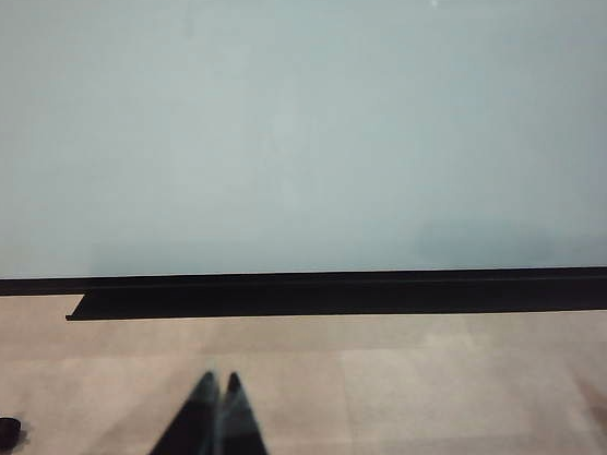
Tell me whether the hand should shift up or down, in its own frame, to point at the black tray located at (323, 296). Go down.
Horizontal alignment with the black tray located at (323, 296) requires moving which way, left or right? It's right for the black tray located at (323, 296).
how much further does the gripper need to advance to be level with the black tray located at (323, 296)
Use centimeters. About 26.3 cm, forward only.
